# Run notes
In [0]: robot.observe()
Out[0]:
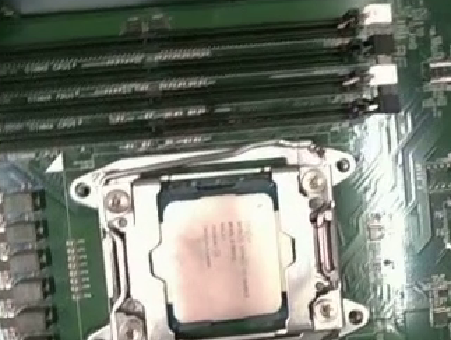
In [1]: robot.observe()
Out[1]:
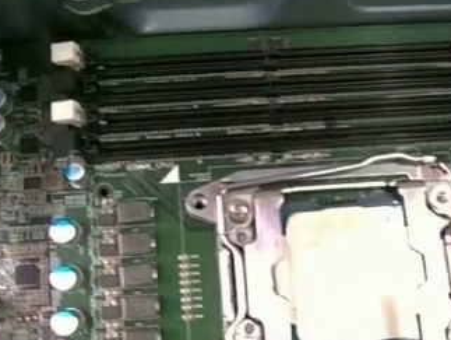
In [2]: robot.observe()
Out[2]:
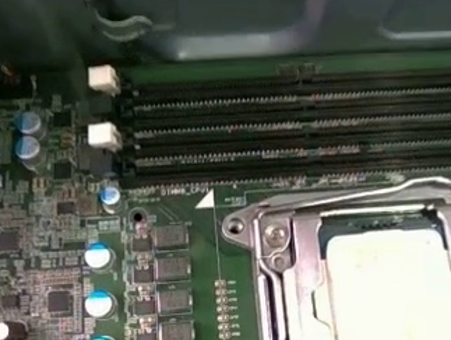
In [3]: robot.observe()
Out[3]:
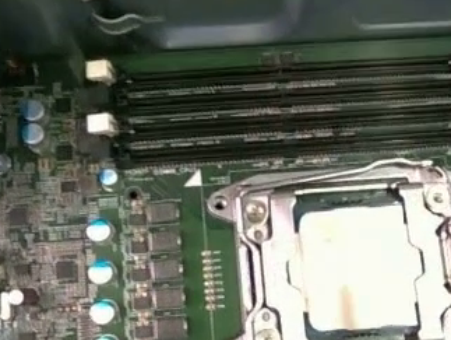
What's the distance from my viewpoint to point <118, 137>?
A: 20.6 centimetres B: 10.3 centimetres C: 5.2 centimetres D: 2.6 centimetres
A
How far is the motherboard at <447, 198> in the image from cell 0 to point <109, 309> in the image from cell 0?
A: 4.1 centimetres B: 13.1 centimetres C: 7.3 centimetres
B
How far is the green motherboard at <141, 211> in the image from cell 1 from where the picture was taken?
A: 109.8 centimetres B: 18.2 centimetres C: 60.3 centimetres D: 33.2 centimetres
B
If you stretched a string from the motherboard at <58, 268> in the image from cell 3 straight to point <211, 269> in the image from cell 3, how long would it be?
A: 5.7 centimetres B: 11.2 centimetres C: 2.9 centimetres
A
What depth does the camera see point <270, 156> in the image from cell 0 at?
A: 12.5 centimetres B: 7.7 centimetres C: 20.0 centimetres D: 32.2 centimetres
C
